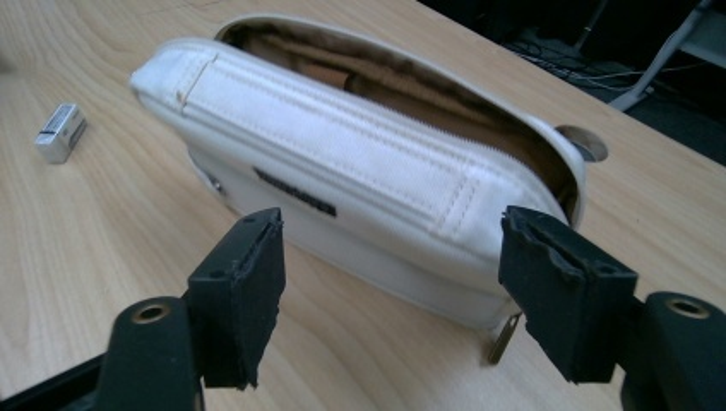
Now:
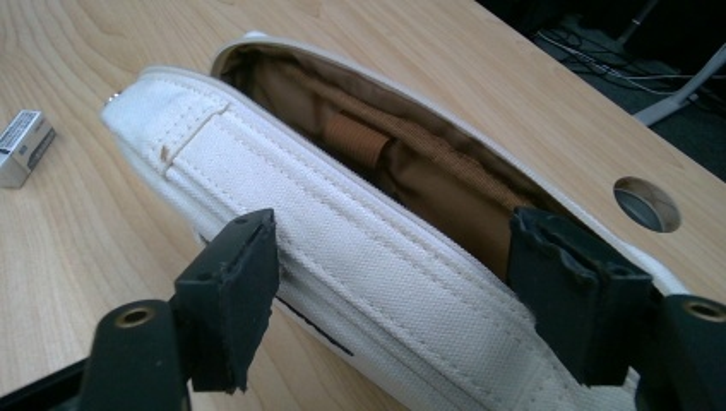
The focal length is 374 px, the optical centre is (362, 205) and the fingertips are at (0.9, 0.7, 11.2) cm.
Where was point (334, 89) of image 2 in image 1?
[305, 46]
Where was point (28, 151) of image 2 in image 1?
[68, 134]
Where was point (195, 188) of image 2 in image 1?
[205, 115]
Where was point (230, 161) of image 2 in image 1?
[225, 91]
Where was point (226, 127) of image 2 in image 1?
[219, 69]
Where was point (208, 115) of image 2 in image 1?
[204, 64]
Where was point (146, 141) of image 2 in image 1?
[165, 91]
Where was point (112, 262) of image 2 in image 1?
[144, 209]
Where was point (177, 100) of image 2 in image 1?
[181, 59]
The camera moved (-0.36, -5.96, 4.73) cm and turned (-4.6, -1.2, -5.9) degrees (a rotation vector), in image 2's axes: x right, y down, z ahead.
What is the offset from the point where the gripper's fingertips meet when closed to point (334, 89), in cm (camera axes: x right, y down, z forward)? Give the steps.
In image 1: (305, 46)
Lens distortion: small
With the camera's turn undone = (305, 46) rotated by (4.6, 1.2, 5.9) degrees = (330, 5)
Disparity in y = 5 − 89 = -84 px
Pixels from centre = 5 − 205 = -200 px
Depth = (focal length × move down − pixels from centre × move ahead) / disparity = (374 × (-5.96) − (-200) × 4.73) / (-84) = (-2229.04 − (-946)) / (-84) = -1283.04 / (-84) = 15.3 cm
Right of the camera = (x − centre x) × depth / focal length = (334 − 362) × 15.3 / 374 = -1.1 cm
Down from the camera = (y − centre y) × depth / focal length = (89 − 205) × 15.3 / 374 = -4.7 cm
Offset = (right, down, depth) − fingertips = (-1.1, -4.7, 15.3) − (0.9, 0.7, 11.2) = (-2.0, -5.4, 4.1) cm
Between the fingers? no
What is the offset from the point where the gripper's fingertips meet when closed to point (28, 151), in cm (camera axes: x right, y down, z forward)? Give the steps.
In image 1: (68, 134)
Lens distortion: small
With the camera's turn undone = (68, 134) rotated by (4.6, 1.2, 5.9) degrees = (85, 74)
Disparity in y = 74 − 151 = -77 px
Pixels from centre = 74 − 205 = -131 px
Depth = (focal length × move down − pixels from centre × move ahead) / disparity = (374 × (-5.96) − (-131) × 4.73) / (-77) = (-2229.04 − (-619.63)) / (-77) = -1609.41 / (-77) = 20.9 cm
Right of the camera ≈ -18.9 cm
Down from the camera ≈ -3.0 cm
Offset = (right, down, depth) − fingertips = (-18.9, -3.0, 20.9) − (0.9, 0.7, 11.2) = (-19.8, -3.7, 9.7) cm
Between the fingers? no
